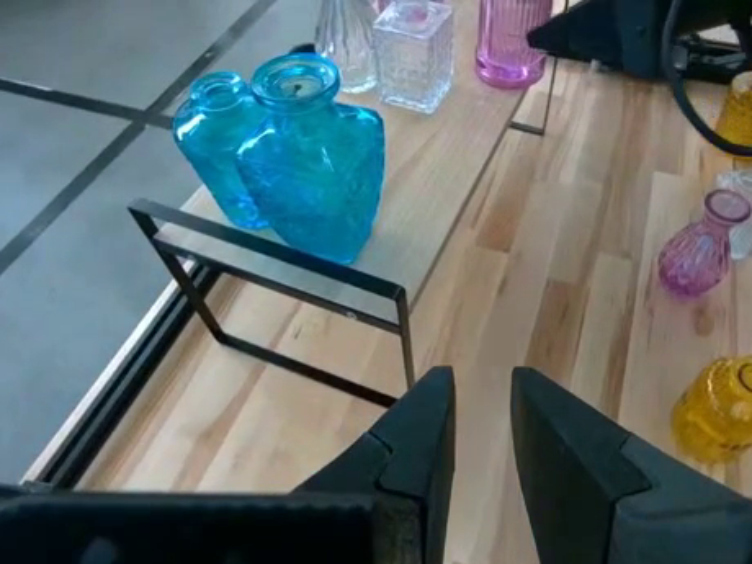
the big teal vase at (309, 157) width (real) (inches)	3.1
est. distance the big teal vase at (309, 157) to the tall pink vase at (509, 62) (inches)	9.8
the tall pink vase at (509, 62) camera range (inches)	17.9
